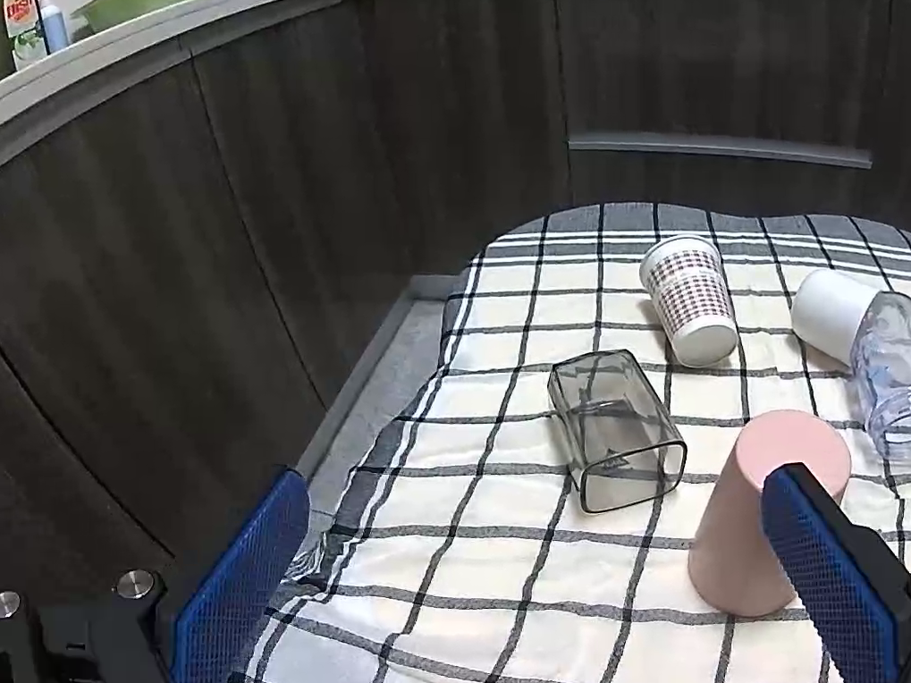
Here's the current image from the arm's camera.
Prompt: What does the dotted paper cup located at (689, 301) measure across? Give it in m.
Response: 0.063 m.

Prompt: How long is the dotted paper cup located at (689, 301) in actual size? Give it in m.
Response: 0.113 m.

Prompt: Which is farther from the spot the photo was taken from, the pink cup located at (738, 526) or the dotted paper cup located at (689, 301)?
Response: The dotted paper cup.

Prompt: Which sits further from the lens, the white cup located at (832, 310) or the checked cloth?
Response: The white cup.

